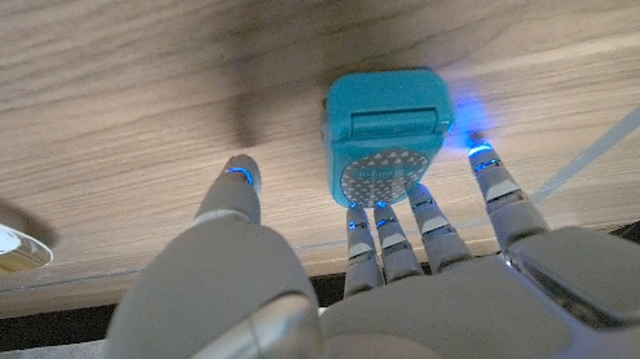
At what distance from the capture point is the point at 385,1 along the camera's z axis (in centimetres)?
10.1

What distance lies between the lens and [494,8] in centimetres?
10.5

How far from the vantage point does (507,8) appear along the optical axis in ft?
0.35

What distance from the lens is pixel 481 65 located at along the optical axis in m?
0.13

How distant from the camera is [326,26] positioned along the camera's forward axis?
107 millimetres

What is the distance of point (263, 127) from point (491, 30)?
4.21 inches

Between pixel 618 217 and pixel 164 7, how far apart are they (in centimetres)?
53.2

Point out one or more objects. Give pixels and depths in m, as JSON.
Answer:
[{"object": "phone", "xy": [387, 127], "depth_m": 0.115}]

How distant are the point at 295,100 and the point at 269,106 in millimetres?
13

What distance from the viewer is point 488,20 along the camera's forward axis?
0.11m

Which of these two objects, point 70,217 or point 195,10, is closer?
point 195,10

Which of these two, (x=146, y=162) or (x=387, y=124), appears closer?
(x=387, y=124)

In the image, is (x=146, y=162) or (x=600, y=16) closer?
(x=600, y=16)

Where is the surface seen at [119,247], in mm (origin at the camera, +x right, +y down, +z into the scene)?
(-210, 66, 304)

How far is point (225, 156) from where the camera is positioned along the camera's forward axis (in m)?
0.17

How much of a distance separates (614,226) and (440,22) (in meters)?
0.52

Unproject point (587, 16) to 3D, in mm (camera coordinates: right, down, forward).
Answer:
(101, -57, 110)

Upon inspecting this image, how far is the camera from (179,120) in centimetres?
14.4
